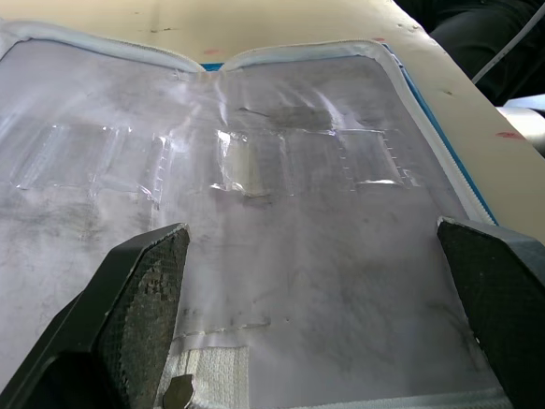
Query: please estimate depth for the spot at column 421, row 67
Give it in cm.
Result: About 17.2 cm
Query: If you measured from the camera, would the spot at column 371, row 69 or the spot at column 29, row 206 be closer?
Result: The spot at column 29, row 206
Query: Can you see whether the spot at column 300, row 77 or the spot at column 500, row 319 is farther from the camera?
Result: The spot at column 300, row 77
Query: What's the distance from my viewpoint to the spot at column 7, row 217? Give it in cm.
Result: About 10.6 cm
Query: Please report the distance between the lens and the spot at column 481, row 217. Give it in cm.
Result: About 10.5 cm
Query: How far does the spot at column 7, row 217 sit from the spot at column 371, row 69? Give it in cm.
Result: About 14.5 cm
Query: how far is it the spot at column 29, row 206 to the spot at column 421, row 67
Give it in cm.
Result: About 16.9 cm
